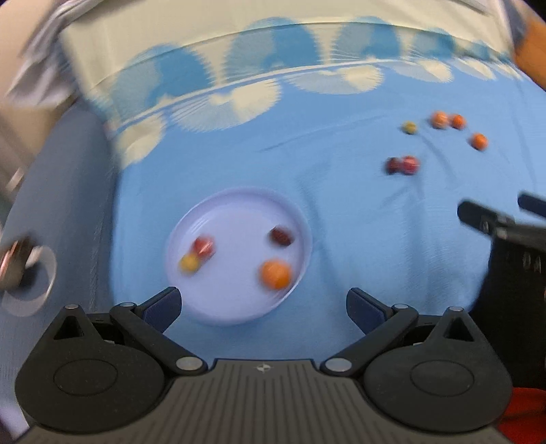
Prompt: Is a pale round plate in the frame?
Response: Yes

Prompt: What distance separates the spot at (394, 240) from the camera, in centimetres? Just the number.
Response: 31.6

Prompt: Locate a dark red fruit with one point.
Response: (282, 236)

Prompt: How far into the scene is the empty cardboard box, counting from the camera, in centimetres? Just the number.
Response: Not visible

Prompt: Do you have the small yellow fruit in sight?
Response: Yes

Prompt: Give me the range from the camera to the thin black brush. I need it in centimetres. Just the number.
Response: No thin black brush in this image

